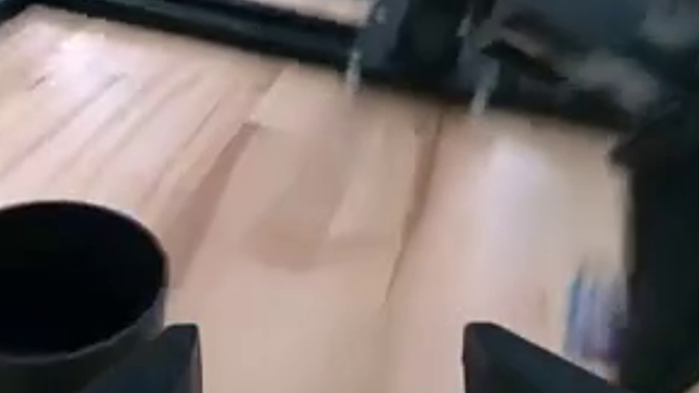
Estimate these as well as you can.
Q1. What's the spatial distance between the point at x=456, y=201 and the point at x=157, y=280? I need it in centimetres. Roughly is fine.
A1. 34 centimetres

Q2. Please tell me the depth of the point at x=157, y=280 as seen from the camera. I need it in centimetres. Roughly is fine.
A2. 24 centimetres

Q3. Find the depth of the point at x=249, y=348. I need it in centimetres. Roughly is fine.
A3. 40 centimetres

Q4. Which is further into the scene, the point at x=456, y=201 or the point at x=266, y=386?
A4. the point at x=456, y=201

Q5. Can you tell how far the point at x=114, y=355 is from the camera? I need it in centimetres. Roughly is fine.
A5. 22 centimetres

